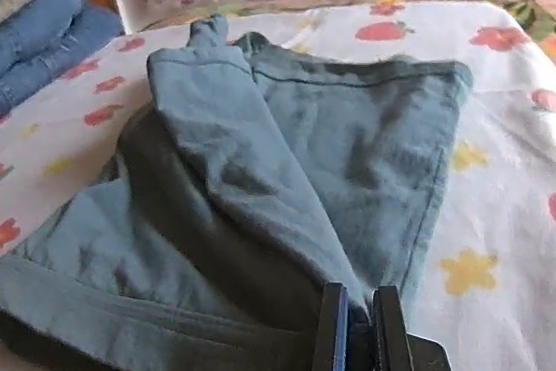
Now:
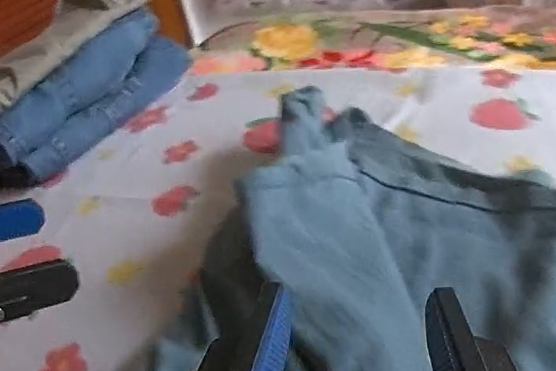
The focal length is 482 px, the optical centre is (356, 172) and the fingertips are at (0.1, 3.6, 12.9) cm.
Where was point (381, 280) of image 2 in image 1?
[260, 125]
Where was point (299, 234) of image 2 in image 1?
[194, 94]
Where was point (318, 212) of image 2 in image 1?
[212, 83]
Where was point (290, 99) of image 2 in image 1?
[197, 23]
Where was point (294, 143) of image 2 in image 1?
[198, 47]
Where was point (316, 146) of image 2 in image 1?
[215, 45]
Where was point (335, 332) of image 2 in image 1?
[213, 142]
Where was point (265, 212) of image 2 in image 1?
[166, 77]
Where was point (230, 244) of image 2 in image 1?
[141, 114]
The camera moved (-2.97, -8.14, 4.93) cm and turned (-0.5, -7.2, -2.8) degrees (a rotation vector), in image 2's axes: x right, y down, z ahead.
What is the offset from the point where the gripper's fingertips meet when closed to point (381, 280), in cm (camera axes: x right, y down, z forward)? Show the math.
Match in image 1: (260, 125)
Lens distortion: small
Without the rotation = (260, 125) rotated by (0.5, 7.2, 2.8) degrees = (324, 118)
Parallax in y = 118 - 280 = -162 px
Pixels from centre = 118 - 172 = -54 px
Depth = (focal length * move down - pixels from centre * move ahead) / parallax = (482 * (-8.14) - (-54) * 4.93) / (-162) = (-3923.48 - (-266.22)) / (-162) = -3657.26 / (-162) = 22.6 cm
Right of the camera = (x - centre x) * depth / focal length = (381 - 356) * 22.6 / 482 = 1.2 cm
Down from the camera = (y - centre y) * depth / focal length = (280 - 172) * 22.6 / 482 = 5.1 cm
From the fingertips = (right, down, depth) - fingertips = (1.2, 5.1, 22.6) - (0.1, 3.6, 12.9) = (1.1, 1.5, 9.7) cm
Would the fingertips close on that exact spot? no
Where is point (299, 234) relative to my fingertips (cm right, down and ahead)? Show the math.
Match in image 1: (194, 94)
Lens distortion: small
Without the rotation = (194, 94) rotated by (0.5, 7.2, 2.8) degrees = (263, 86)
Parallax in y = 86 - 234 = -148 px
Pixels from centre = 86 - 172 = -86 px
Depth = (focal length * move down - pixels from centre * move ahead) / parallax = (482 * (-8.14) - (-86) * 4.93) / (-148) = (-3923.48 - (-423.98)) / (-148) = -3499.5 / (-148) = 23.6 cm
Right of the camera = (x - centre x) * depth / focal length = (299 - 356) * 23.6 / 482 = -2.8 cm
Down from the camera = (y - centre y) * depth / focal length = (234 - 172) * 23.6 / 482 = 3.0 cm
From the fingertips = (right, down, depth) - fingertips = (-2.8, 3.0, 23.6) - (0.1, 3.6, 12.9) = (-2.9, -0.6, 10.7) cm
Would the fingertips close on that exact spot? no
